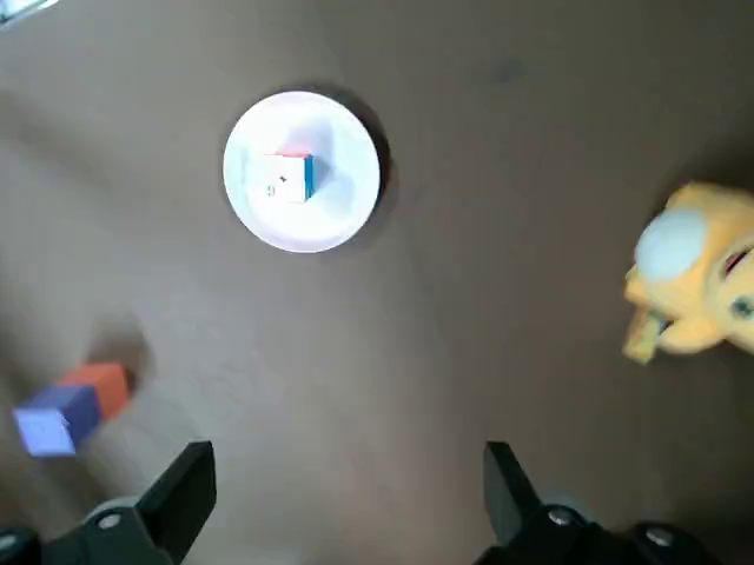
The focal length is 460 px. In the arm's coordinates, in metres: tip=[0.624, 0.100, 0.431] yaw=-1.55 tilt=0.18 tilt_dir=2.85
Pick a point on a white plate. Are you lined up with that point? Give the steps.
White plate: at (291, 123)
Spot straight below the gripper: (392, 230)
Offset right in the picture: about -0.113 m
Offset up in the picture: about 0.125 m
Picture right, in the arm's axes = (cos(yaw), sin(yaw)) = (cos(-1.55), sin(-1.55)) = (0.021, -1.000)
Picture up, in the arm's axes = (-sin(yaw), cos(yaw)) = (1.000, 0.021)
Move = offset right * picture right + offset up * picture up = -0.113 * (0.021, -1.000) + 0.125 * (1.000, 0.021) = (0.123, 0.116) m
Goal = tip + move = (0.624, 0.100) + (0.123, 0.116) = (0.747, 0.216) m
Length of the move = sqrt(0.123^2 + 0.116^2) = 0.169 m
Lined up (within 0.02 m)? 0.169 >= 0.02, so no
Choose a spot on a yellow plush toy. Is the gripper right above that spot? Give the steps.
Yellow plush toy: at (689, 283)
Spot straight below the gripper: (392, 230)
Offset right in the picture: about 0.305 m
Offset up in the picture: about -0.035 m
Picture right, in the arm's axes = (cos(yaw), sin(yaw)) = (cos(-1.55), sin(-1.55)) = (0.021, -1.000)
Picture up, in the arm's axes = (-sin(yaw), cos(yaw)) = (1.000, 0.021)
Move = offset right * picture right + offset up * picture up = 0.305 * (0.021, -1.000) + (-0.035) * (1.000, 0.021) = (-0.029, -0.306) m
Goal = tip + move = (0.624, 0.100) + (-0.029, -0.306) = (0.595, -0.206) m
Length of the move = sqrt((-0.029)^2 + (-0.306)^2) = 0.307 m
Lined up (within 0.02 m)? 0.307 >= 0.02, so no
